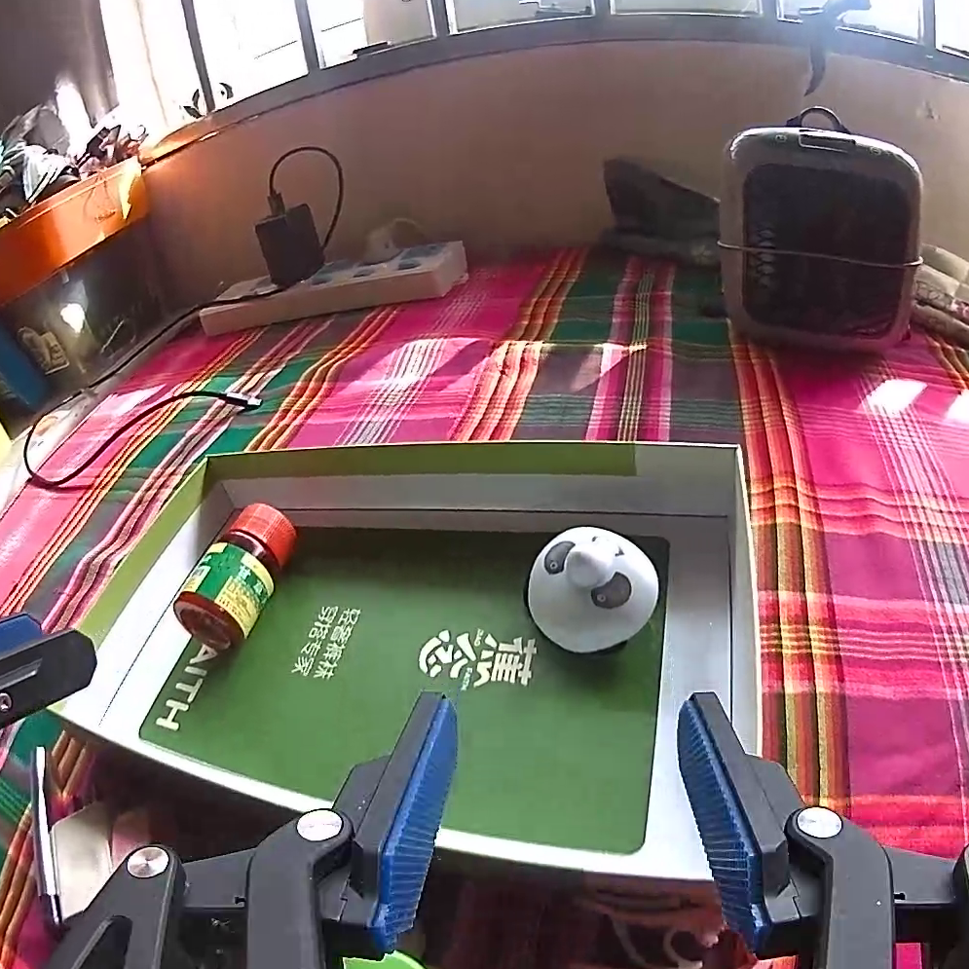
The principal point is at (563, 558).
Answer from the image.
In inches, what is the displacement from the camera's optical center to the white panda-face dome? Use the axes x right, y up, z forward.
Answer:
(0.4, -0.4, 7.4)
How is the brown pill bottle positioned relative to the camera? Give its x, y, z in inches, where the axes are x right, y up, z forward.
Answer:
(-4.8, -0.3, 7.9)
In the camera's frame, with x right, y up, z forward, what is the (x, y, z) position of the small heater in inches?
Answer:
(5.6, 6.9, 10.7)
